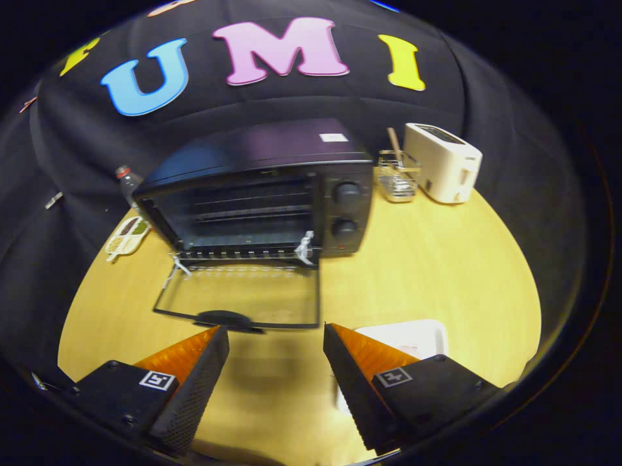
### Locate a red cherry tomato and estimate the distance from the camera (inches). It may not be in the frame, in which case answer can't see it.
can't see it

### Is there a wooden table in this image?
Yes

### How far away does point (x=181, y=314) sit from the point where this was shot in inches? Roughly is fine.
Estimated at 11 in.

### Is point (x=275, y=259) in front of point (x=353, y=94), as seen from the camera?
Yes

